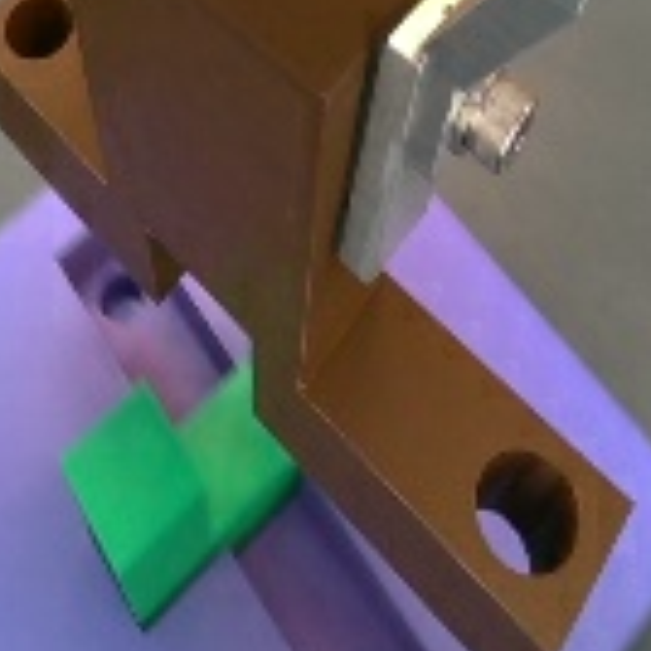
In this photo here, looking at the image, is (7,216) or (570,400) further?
(7,216)

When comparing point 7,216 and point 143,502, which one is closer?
point 143,502

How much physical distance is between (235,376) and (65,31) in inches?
4.18

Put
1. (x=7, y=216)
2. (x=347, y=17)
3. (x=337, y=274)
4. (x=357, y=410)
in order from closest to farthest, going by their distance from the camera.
(x=347, y=17)
(x=337, y=274)
(x=357, y=410)
(x=7, y=216)

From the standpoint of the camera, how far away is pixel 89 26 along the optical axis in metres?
0.152

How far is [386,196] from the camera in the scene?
13.5 cm

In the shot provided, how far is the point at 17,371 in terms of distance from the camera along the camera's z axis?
0.272 m

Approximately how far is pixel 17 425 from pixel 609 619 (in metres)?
0.205

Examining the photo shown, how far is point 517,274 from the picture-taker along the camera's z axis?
0.370m

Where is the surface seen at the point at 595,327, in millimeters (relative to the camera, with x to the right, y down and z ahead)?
(118, 0, 364)

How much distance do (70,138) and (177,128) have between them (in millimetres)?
67

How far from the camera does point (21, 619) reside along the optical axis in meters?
0.243

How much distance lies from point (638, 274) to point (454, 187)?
87mm

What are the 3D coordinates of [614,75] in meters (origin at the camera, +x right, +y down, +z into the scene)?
(0.148, -0.098, 0.416)

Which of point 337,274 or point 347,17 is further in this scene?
point 337,274

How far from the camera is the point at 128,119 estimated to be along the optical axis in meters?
0.163

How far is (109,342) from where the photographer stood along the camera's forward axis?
30.2 centimetres

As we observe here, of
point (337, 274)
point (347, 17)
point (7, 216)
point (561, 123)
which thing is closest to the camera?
point (347, 17)

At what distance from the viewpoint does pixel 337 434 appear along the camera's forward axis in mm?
180

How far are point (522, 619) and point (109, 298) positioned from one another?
204 millimetres

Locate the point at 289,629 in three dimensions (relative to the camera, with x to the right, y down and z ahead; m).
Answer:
(-0.014, 0.079, 0.275)

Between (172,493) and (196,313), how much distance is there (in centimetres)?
9.3

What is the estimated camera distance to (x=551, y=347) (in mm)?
298
